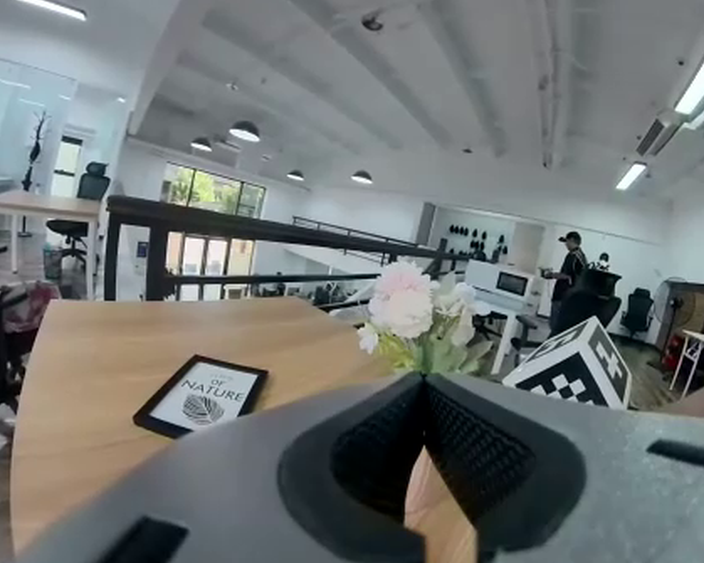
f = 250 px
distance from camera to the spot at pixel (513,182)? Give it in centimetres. 448.0 centimetres
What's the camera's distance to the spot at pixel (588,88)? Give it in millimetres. 1659 millimetres
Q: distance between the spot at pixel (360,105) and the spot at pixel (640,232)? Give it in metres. 6.447 metres
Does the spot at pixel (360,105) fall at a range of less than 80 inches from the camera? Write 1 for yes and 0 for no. 0
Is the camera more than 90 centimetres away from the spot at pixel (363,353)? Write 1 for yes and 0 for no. 0
